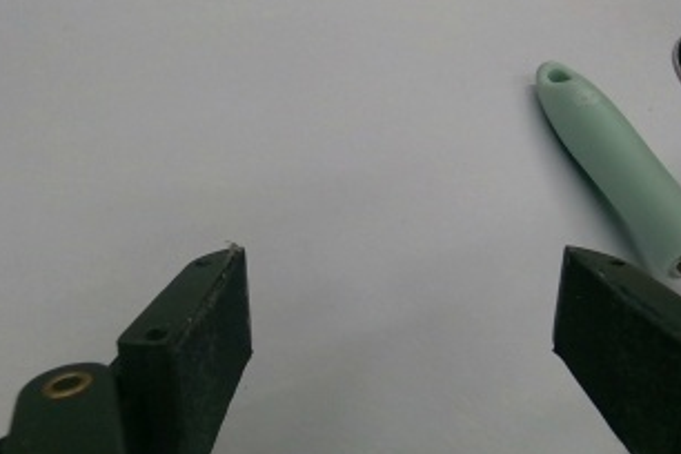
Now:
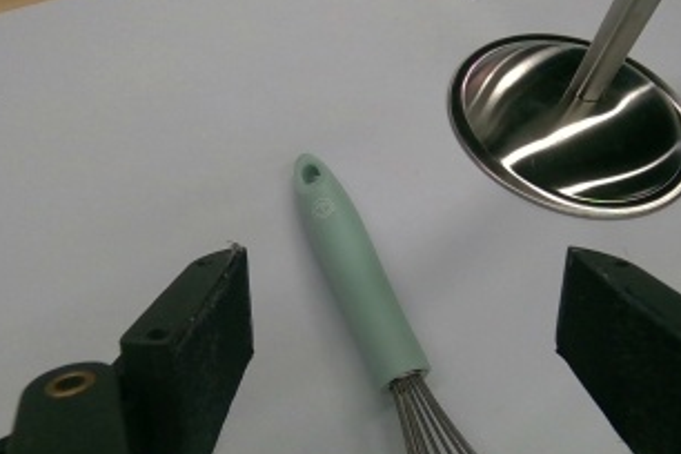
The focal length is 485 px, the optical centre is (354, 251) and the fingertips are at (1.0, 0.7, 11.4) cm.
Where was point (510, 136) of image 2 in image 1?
out of view
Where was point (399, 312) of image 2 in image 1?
[680, 196]
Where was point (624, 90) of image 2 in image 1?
out of view
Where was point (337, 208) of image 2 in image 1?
[599, 100]
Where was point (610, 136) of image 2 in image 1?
out of view
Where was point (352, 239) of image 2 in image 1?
[620, 127]
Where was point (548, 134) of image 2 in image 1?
out of view
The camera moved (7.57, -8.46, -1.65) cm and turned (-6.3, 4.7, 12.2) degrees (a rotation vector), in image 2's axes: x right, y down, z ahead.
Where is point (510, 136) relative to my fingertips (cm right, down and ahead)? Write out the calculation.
Match in image 1: out of view, so can't triangulate
Depth ~ 27.2 cm
Right of the camera = (x - centre x) * depth / focal length = (510 - 354) * 27.2 / 485 = 8.7 cm
Down from the camera = (y - centre y) * depth / focal length = (136 - 251) * 27.2 / 485 = -6.4 cm
Offset = (right, down, depth) - fingertips = (8.7, -6.4, 27.2) - (1.0, 0.7, 11.4) = (7.7, -7.1, 15.8) cm
Between the fingers? no
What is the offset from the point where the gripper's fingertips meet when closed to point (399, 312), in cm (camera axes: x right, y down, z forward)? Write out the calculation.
Match in image 1: (680, 196)
Lens distortion: small
With the camera's turn undone = (680, 196) rotated by (6.3, -4.7, -12.2) degrees = (609, 83)
Disparity in y = 83 - 312 = -229 px
Pixels from centre = 83 - 251 = -168 px
Depth = (focal length * move down - pixels from centre * move ahead) / disparity = (485 * (-8.46) - (-168) * (-1.65)) / (-229) = (-4103.1 - 277.2) / (-229) = -4380.3 / (-229) = 19.1 cm
Right of the camera = (x - centre x) * depth / focal length = (399 - 354) * 19.1 / 485 = 1.8 cm
Down from the camera = (y - centre y) * depth / focal length = (312 - 251) * 19.1 / 485 = 2.4 cm
Offset = (right, down, depth) - fingertips = (1.8, 2.4, 19.1) - (1.0, 0.7, 11.4) = (0.8, 1.7, 7.7) cm
Between the fingers? no
